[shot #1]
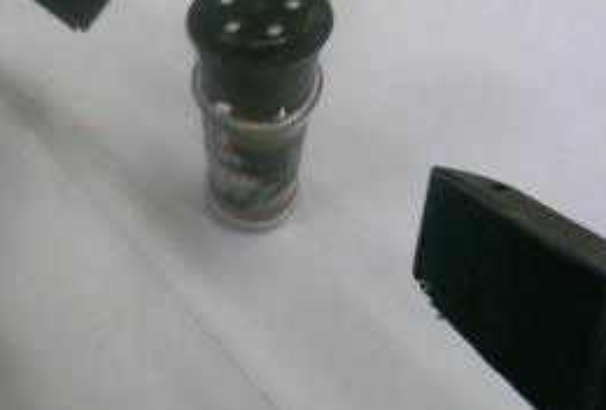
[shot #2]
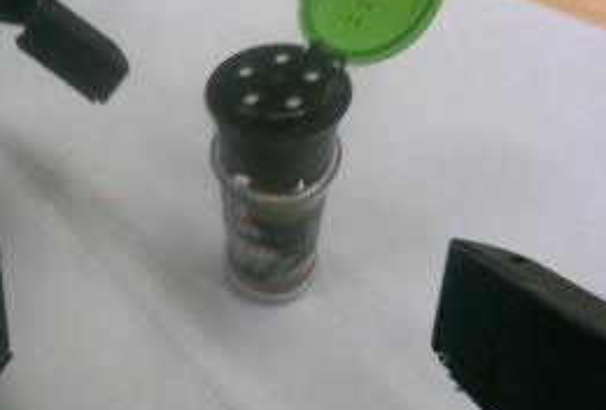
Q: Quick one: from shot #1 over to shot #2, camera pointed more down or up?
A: up
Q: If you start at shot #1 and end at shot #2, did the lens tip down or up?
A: up
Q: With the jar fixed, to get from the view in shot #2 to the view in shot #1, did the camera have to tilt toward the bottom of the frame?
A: yes
